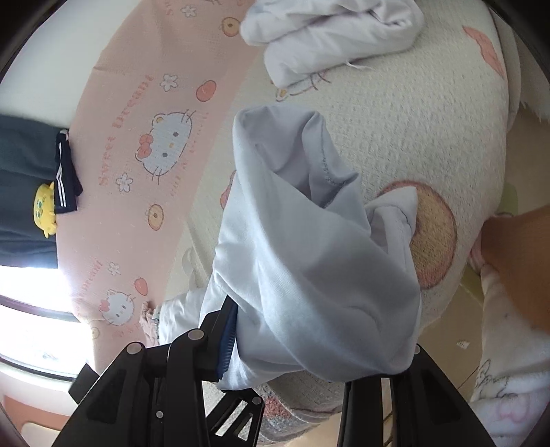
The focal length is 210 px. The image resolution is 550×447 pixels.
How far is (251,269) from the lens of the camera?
0.291 feet

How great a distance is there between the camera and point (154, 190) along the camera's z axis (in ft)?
1.61

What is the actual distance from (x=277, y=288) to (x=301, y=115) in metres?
0.09

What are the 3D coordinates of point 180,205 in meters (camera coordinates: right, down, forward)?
(-0.236, -0.075, 0.489)

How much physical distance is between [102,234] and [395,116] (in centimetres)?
72.2

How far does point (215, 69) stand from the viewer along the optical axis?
0.42 metres

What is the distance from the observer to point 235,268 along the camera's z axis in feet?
0.31

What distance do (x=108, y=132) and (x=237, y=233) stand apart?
0.61 m

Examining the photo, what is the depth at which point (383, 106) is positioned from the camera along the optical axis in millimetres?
137

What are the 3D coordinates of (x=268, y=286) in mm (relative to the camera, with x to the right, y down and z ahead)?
(-2, 18, 72)

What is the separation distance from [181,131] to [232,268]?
52.3cm

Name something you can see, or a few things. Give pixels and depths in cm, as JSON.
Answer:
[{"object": "pink cartoon blanket", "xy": [144, 113], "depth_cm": 41.7}]

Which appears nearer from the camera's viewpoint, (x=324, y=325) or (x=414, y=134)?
(x=324, y=325)

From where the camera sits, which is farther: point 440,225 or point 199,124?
point 199,124

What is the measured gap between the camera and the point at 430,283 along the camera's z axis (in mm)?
103

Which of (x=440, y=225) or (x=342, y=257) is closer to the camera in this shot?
(x=342, y=257)

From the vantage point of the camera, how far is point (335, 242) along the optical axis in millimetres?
69

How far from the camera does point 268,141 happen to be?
98 millimetres
